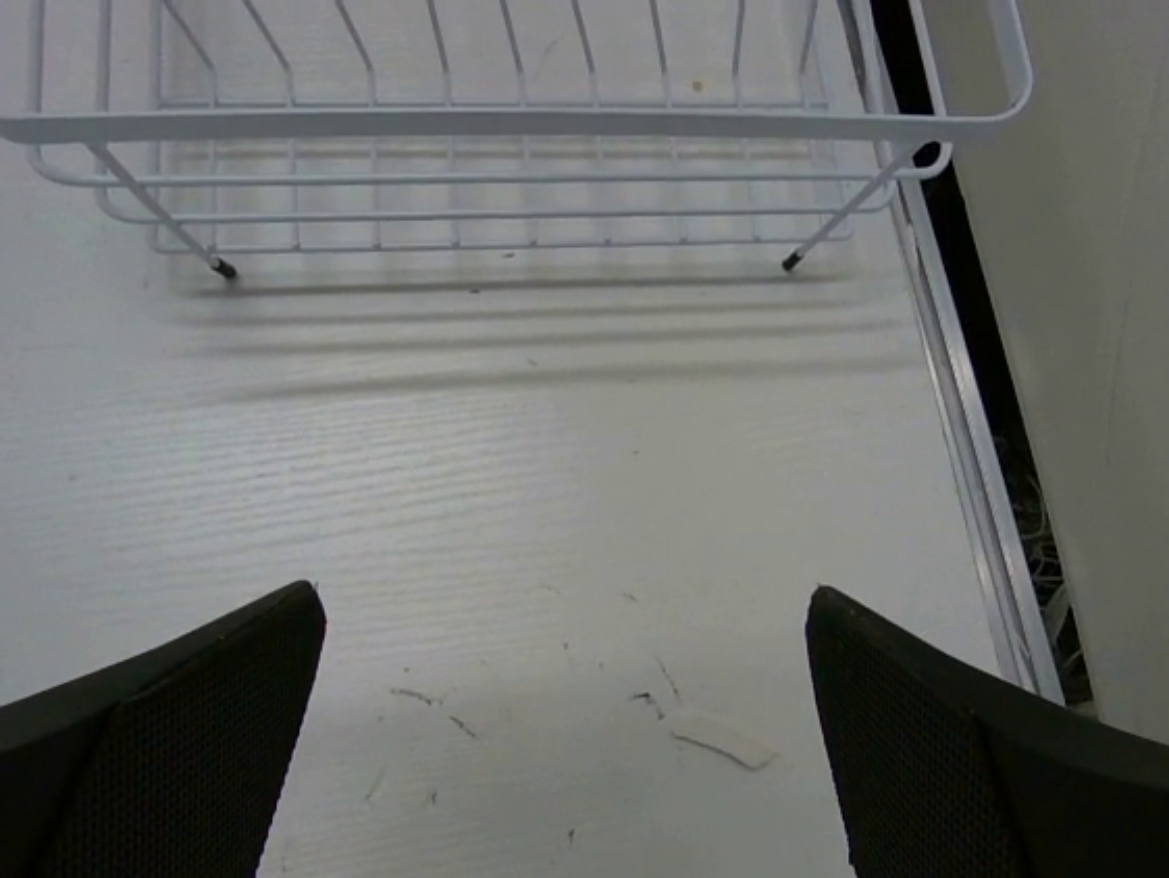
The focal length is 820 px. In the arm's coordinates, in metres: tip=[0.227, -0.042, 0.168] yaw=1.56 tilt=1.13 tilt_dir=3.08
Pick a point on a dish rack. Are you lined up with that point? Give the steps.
Dish rack: at (496, 125)
Going straight down, the gripper lands at: (533, 656)
Gap right in the picture ~ -0.017 m
Gap up in the picture ~ 0.136 m
Picture right, in the arm's axes = (cos(yaw), sin(yaw)) = (cos(1.56), sin(1.56)) = (0.011, 1.000)
Picture up, in the arm's axes = (-sin(yaw), cos(yaw)) = (-1.000, 0.011)
Move = gap right * picture right + gap up * picture up = -0.017 * (0.011, 1.000) + 0.136 * (-1.000, 0.011) = (-0.136, -0.016) m
Target = tip + move = (0.227, -0.042) + (-0.136, -0.016) = (0.091, -0.058) m
Length of the move = sqrt((-0.136)**2 + (-0.016)**2) = 0.137 m
Lined up (within 0.02 m)? 0.137 >= 0.02, so no
